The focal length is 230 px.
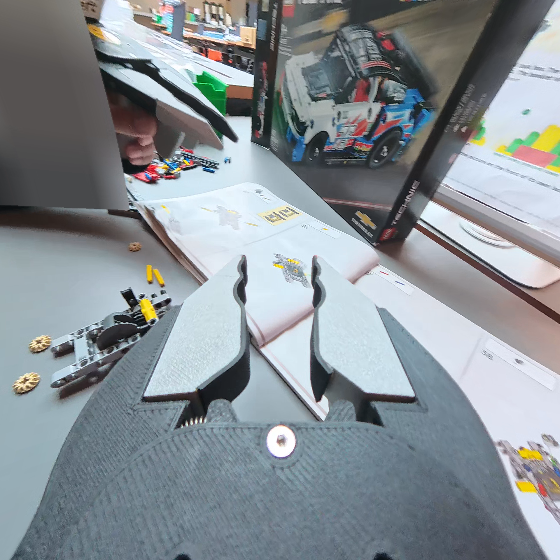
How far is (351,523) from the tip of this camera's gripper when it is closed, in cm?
12.7

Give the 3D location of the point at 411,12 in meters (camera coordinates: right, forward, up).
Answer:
(0.127, 0.227, 0.259)

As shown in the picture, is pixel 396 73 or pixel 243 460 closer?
pixel 243 460

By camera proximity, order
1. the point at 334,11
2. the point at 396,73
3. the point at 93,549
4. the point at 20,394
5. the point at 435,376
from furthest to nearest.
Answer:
the point at 334,11
the point at 396,73
the point at 20,394
the point at 435,376
the point at 93,549

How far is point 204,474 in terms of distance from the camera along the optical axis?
0.045m

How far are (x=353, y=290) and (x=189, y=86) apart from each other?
292 millimetres

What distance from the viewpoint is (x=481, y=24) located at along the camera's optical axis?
0.600 feet

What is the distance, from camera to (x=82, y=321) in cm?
19.6

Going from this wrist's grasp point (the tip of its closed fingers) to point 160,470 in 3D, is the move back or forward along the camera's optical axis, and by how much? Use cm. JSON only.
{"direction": "back", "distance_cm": 10.7}

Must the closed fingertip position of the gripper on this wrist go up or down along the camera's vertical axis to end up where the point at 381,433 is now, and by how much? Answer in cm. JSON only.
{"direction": "down", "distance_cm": 4.8}

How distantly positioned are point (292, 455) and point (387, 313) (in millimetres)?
63

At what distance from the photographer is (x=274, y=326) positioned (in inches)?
8.00

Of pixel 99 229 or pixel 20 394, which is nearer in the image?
pixel 20 394

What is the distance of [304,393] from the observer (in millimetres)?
175

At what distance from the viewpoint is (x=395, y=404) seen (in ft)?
0.201

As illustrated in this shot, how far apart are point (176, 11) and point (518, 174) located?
144.51 inches

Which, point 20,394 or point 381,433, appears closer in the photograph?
point 381,433

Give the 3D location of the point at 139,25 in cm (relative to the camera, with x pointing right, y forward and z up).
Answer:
(-33.0, 55.0, 59.5)

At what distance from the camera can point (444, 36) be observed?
20.7cm

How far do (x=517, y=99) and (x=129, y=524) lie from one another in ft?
1.534

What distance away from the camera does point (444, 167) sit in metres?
0.272

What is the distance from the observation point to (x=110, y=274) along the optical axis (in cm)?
23.5

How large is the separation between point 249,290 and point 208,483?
187mm

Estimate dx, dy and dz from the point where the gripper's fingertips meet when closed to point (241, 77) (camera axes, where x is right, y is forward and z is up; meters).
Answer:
(-0.140, 0.708, 0.727)

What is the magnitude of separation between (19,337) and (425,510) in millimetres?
266

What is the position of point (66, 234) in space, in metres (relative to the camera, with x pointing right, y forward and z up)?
(-0.244, 0.268, 0.052)

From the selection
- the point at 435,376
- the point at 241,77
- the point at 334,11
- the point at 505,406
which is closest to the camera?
the point at 435,376
